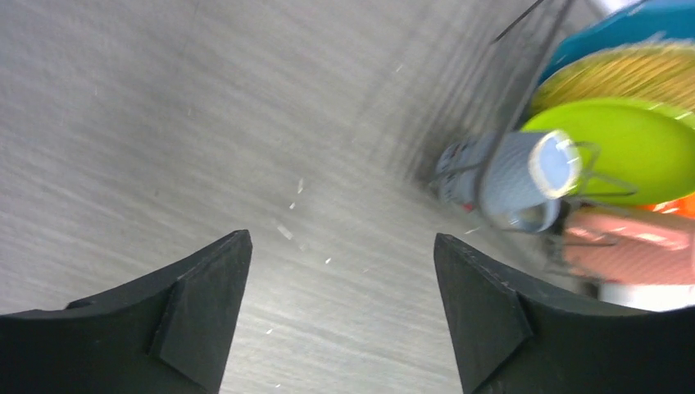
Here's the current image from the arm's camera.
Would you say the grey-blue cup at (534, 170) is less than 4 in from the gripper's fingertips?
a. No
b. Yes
a
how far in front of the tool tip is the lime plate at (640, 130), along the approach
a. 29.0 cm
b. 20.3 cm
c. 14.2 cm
c
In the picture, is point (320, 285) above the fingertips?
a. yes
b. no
b
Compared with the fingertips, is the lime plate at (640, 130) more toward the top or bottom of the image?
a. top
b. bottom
a
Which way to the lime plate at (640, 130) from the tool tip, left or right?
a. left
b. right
b
